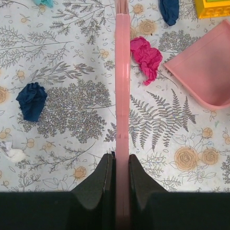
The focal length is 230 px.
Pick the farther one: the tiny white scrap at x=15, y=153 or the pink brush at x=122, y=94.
the tiny white scrap
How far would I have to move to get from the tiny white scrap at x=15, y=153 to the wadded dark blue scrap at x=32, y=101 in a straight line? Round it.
9 centimeters
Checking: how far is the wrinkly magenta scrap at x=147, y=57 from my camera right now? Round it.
38 centimeters
